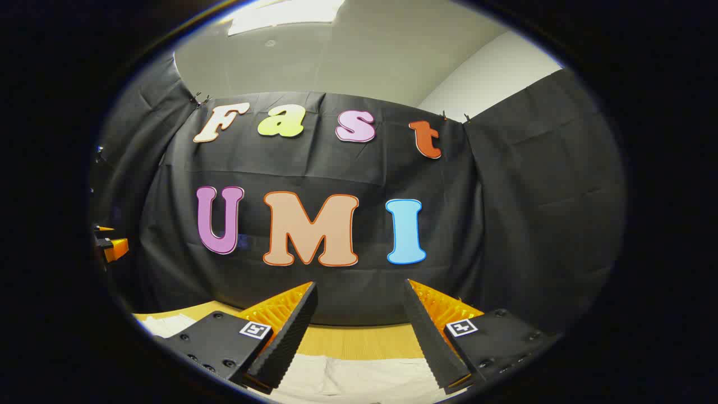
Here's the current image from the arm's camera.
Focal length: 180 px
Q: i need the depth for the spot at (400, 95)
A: 271.4 centimeters
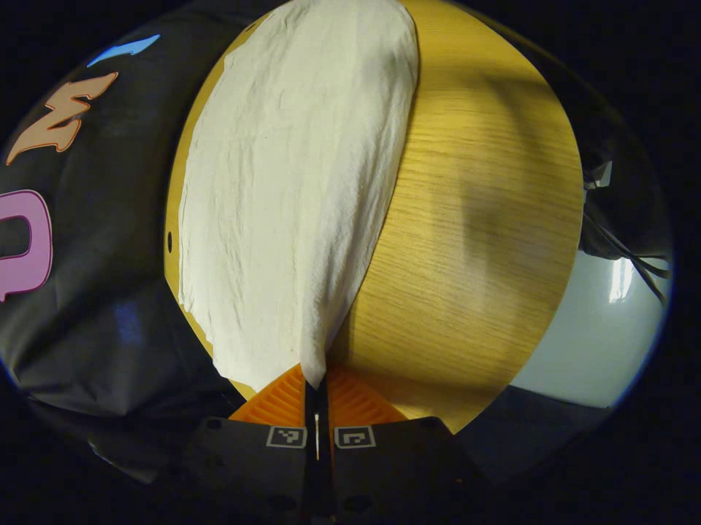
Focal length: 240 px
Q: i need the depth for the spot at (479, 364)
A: 8.0 centimeters
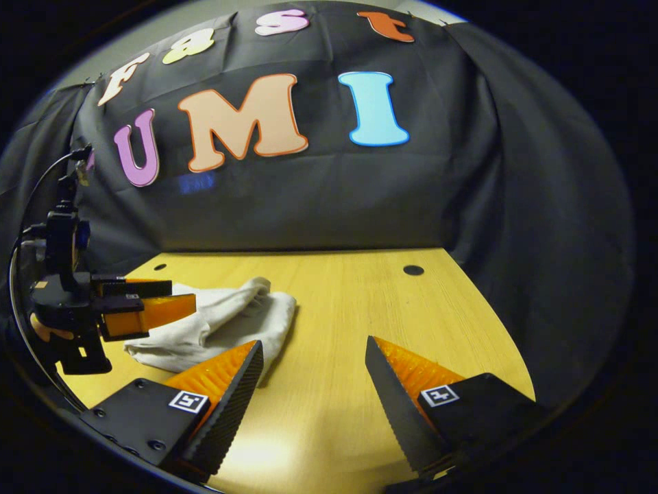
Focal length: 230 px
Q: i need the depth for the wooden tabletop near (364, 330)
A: 35.8 centimeters
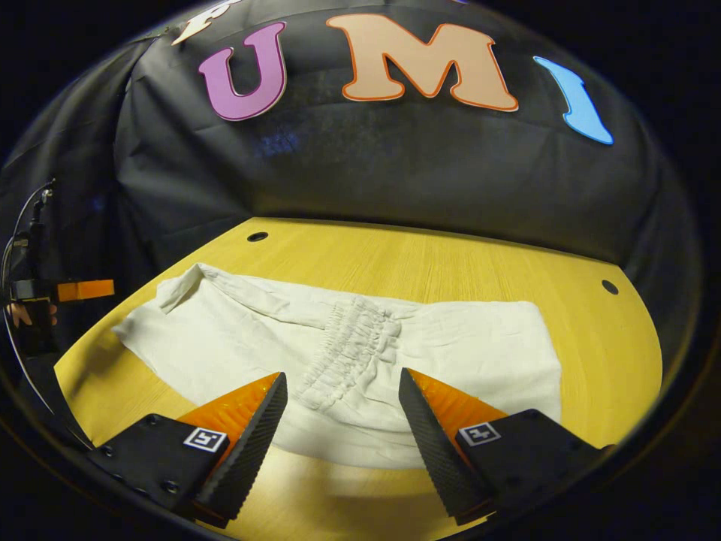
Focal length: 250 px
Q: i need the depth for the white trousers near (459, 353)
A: 23.2 centimeters
